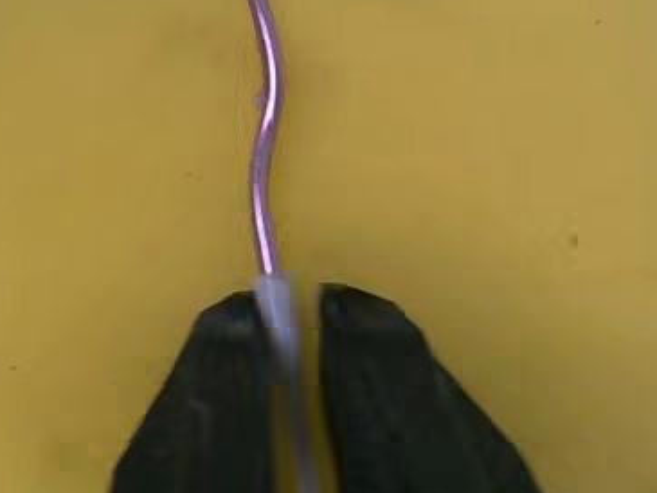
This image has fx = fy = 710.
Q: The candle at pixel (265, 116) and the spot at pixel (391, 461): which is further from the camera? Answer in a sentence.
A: Of the candle at pixel (265, 116) and the spot at pixel (391, 461), the one sitting further away is the candle at pixel (265, 116).
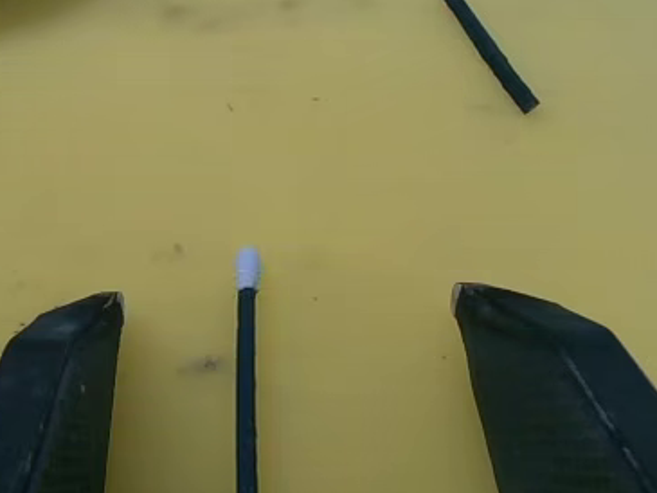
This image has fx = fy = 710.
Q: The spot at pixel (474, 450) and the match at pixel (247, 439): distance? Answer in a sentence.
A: The distance of the spot at pixel (474, 450) from the match at pixel (247, 439) is about 30 millimeters.
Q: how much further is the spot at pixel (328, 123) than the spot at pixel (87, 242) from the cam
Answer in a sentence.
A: The spot at pixel (328, 123) sits deeper in the scene than the spot at pixel (87, 242), by 32 millimeters.
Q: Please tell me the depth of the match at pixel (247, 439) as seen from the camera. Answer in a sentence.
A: From the viewpoint of this photo, the match at pixel (247, 439) is 94 millimeters away.
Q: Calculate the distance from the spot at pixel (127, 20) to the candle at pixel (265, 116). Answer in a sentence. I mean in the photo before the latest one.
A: The real-world distance between the spot at pixel (127, 20) and the candle at pixel (265, 116) is approximately 29 millimeters.
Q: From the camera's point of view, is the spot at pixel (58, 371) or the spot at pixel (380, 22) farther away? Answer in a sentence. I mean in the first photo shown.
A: Of the two, the spot at pixel (380, 22) and the spot at pixel (58, 371), the farther is the spot at pixel (380, 22).
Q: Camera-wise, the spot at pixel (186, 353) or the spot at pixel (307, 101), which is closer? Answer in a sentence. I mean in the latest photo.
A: In the depth comparison of the spot at pixel (186, 353) and the spot at pixel (307, 101), the closer one is the spot at pixel (186, 353).
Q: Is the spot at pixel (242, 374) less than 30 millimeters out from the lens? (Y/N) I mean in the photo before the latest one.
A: N.
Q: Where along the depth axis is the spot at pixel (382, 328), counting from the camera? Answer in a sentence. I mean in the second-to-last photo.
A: From the look of it, the spot at pixel (382, 328) is 86 millimeters from the camera.
